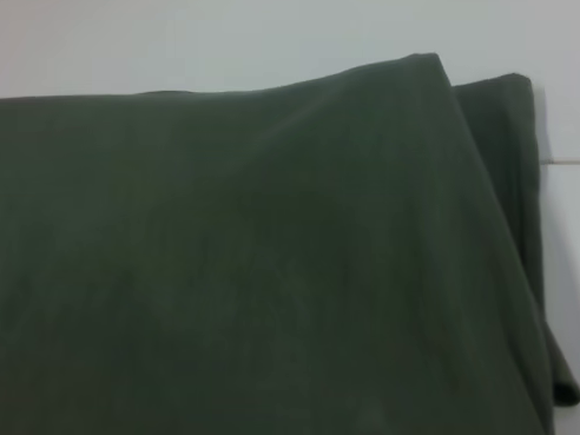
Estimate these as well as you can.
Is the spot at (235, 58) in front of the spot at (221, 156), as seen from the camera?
no
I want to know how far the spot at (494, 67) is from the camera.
0.345 m
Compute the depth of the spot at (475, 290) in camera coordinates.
0.235 m
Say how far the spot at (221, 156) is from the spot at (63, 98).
0.121 m
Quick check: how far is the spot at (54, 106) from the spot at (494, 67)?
0.221 m
